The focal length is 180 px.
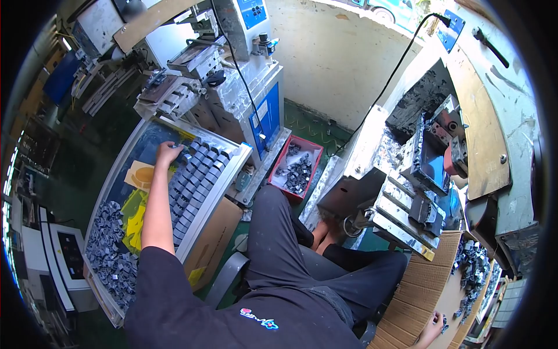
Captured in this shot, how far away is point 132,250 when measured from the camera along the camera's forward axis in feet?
1.598

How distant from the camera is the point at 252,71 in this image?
605 mm

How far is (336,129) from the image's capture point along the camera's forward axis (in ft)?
4.289

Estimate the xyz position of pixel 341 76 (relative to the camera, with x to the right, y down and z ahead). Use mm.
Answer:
(421, -640, 908)

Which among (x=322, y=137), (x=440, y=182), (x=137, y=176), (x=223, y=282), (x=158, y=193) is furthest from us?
(x=322, y=137)

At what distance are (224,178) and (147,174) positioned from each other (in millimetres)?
360

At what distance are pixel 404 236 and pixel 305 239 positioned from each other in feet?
1.959

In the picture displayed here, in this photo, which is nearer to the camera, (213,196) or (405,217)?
(405,217)

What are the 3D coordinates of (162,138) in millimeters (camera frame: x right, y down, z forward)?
(-453, -172, 621)

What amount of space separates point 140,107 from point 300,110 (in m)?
1.226

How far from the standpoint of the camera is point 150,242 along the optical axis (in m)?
0.306

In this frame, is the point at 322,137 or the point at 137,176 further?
the point at 322,137

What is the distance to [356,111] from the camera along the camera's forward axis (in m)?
1.082

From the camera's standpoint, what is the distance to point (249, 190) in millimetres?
1122

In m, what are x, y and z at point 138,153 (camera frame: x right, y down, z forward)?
(-0.583, -0.118, 0.611)

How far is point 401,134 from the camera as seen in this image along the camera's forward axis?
0.449 meters

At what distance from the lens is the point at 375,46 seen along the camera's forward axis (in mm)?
587

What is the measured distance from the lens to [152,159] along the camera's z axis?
60.4cm

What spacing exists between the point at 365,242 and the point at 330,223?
0.324 meters

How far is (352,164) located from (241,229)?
2.867 ft

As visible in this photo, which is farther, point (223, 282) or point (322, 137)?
point (322, 137)

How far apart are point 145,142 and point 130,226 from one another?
14.11 inches

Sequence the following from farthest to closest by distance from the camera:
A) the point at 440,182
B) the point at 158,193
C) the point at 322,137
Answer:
the point at 322,137 → the point at 158,193 → the point at 440,182
